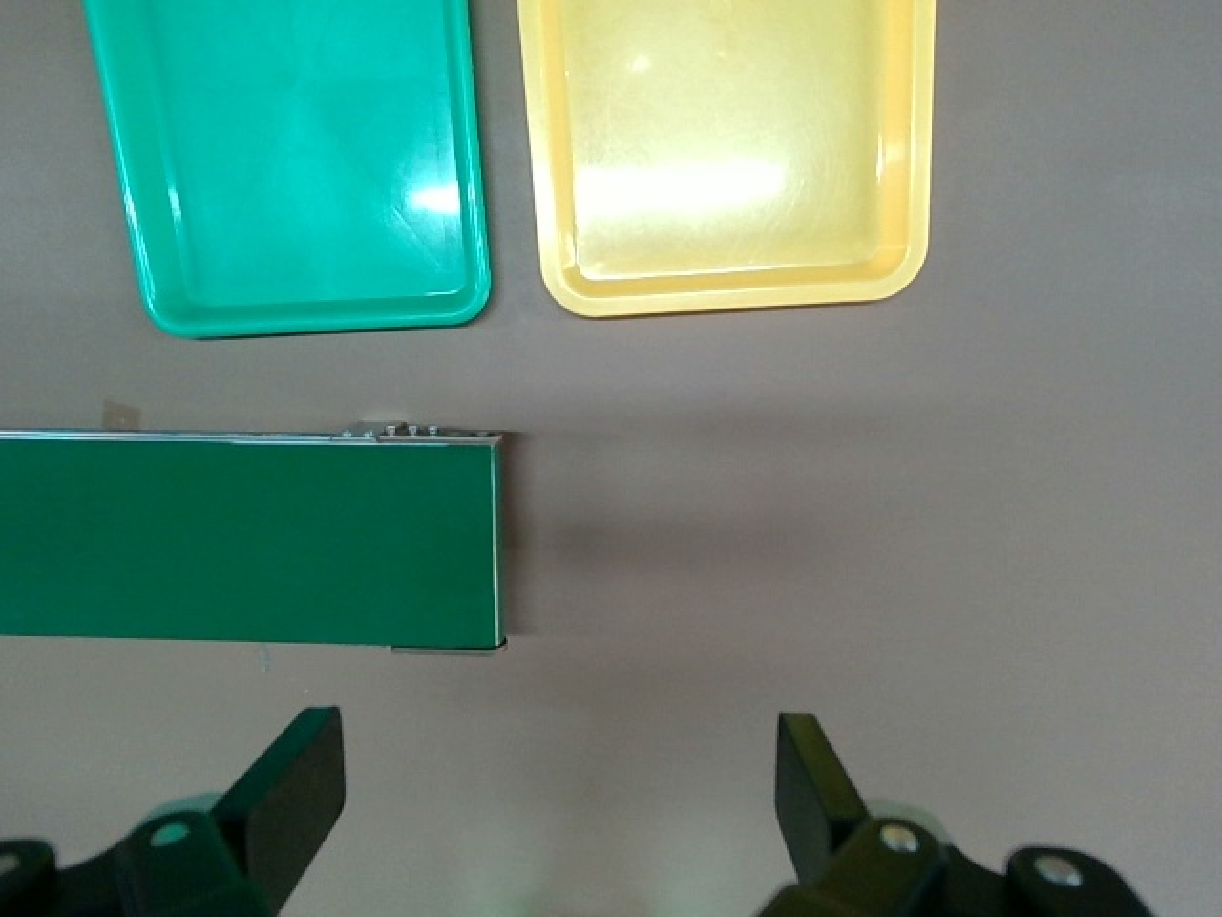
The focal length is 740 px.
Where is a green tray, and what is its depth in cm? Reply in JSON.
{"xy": [294, 138], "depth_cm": 52.0}
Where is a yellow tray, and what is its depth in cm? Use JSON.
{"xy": [732, 148], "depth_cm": 51.3}
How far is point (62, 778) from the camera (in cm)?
64.3
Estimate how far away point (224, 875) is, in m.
0.098
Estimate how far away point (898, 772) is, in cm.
61.8
